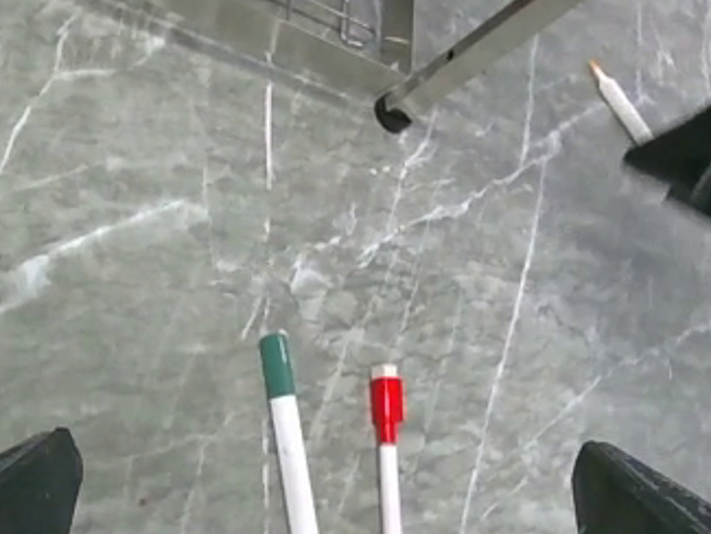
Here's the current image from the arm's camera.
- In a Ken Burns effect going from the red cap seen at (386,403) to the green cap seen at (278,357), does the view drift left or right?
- left
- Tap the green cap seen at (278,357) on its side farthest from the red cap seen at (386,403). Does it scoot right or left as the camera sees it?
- right
